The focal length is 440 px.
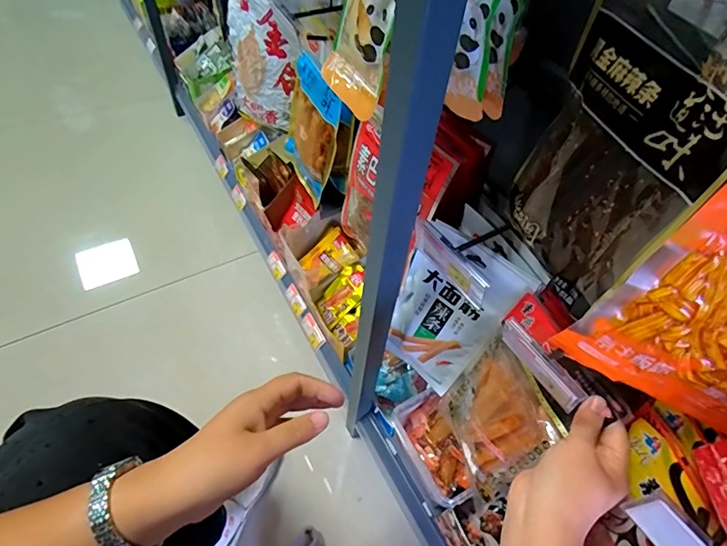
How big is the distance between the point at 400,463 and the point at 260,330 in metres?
0.647

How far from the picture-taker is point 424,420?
2.298 feet

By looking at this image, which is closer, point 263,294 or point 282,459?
point 282,459

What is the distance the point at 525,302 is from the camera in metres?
0.443

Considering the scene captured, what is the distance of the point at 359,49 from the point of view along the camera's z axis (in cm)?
32.2

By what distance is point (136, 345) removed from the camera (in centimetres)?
112.5

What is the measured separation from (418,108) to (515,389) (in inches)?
11.73

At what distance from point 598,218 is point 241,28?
683 millimetres

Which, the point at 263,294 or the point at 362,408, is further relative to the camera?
the point at 263,294

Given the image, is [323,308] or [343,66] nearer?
[343,66]

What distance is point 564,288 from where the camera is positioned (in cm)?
34.8

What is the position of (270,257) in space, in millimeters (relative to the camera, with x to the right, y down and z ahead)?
(-206, -35, 973)

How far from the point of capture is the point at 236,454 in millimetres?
302

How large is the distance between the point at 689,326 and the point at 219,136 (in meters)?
1.131

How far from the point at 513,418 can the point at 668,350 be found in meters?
0.185

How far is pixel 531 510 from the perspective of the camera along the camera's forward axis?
32.6 cm

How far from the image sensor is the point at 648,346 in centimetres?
30.2

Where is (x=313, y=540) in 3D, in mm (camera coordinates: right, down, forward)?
(-84, 448, 734)

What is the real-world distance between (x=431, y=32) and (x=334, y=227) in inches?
26.20

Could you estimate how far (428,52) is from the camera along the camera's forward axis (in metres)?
0.266

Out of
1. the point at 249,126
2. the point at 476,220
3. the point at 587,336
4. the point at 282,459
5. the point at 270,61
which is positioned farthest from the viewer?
the point at 249,126

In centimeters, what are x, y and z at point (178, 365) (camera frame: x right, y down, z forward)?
(-50.6, 25.4, 119.6)

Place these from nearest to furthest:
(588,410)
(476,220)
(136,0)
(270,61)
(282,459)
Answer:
1. (588,410)
2. (476,220)
3. (270,61)
4. (282,459)
5. (136,0)
